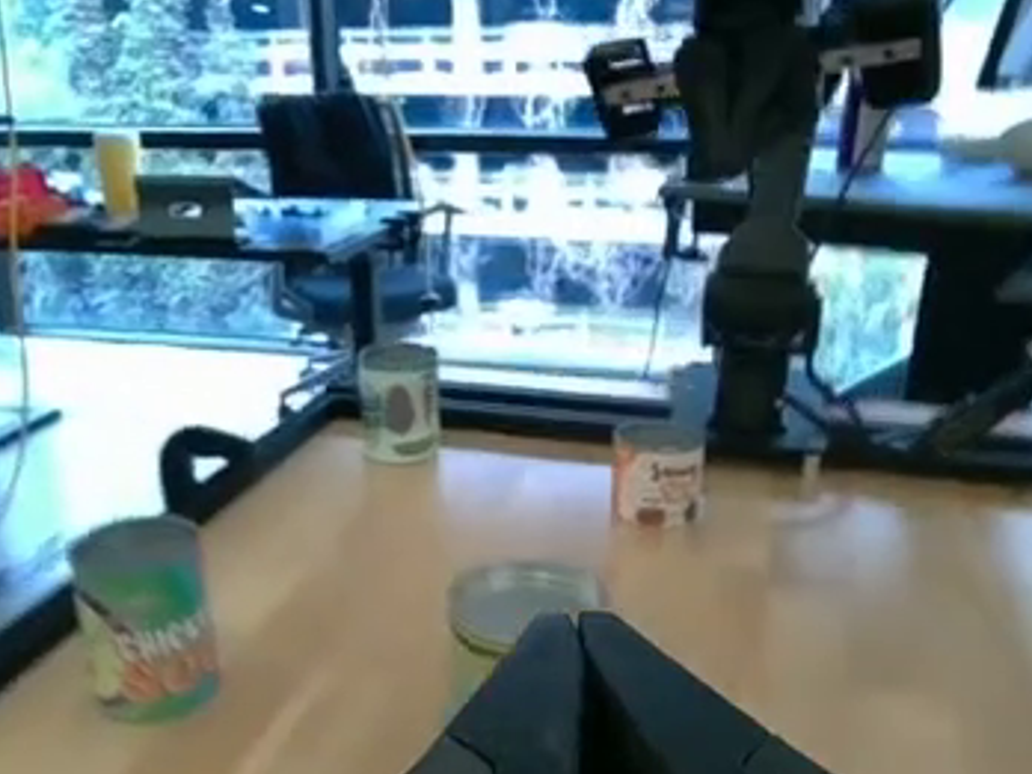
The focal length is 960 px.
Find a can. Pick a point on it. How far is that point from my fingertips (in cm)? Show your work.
Where the fingertips would meet: at (566, 654), depth ≈ 11.0 cm
Can: at (656, 446), depth ≈ 65.9 cm
Ahead = object depth - fingertip depth = 65.9 - 11.0 = 54.9 cm
Right of the fingertips ≈ 11.3 cm
Down from the fingertips ≈ -4.7 cm
Straight-line distance = √(ahead² + right² + down²) = √(54.9² + 11.3² + (-4.7)²) = 56.2 cm
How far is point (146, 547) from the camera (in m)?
0.474
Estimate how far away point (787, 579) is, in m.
0.611
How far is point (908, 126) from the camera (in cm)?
143.6
